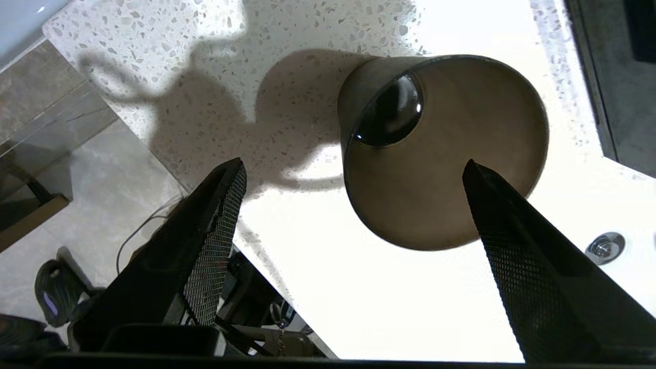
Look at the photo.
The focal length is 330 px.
closer one? pixel x=586, y=64 / the cup near x=446, y=154 cup near x=446, y=154
closer one? pixel x=40, y=237 / pixel x=398, y=256 pixel x=398, y=256
closer one? pixel x=539, y=145 / pixel x=302, y=301 pixel x=539, y=145
closer one? pixel x=535, y=168 / pixel x=300, y=215 pixel x=535, y=168
How distant is pixel x=398, y=256 from the cup near x=446, y=154? Measure in mm. Number only. 123
